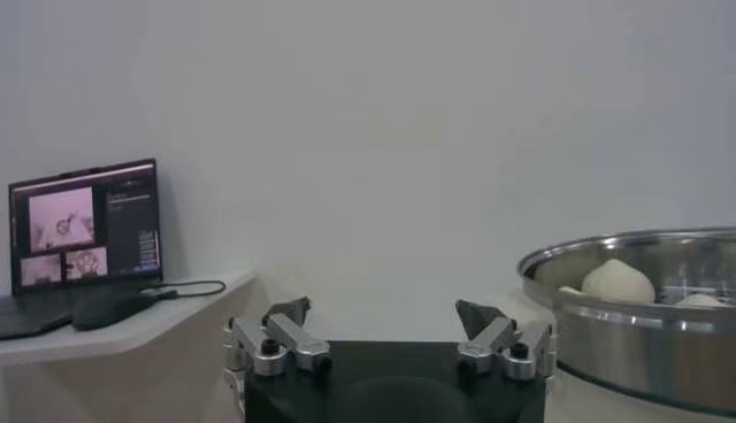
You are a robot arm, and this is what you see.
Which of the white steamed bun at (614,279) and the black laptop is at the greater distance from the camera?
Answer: the black laptop
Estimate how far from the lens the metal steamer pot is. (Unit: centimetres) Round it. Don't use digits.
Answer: twenty-six centimetres
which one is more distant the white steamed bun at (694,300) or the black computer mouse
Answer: the black computer mouse
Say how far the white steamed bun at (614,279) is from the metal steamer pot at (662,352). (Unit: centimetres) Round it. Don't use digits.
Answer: nineteen centimetres
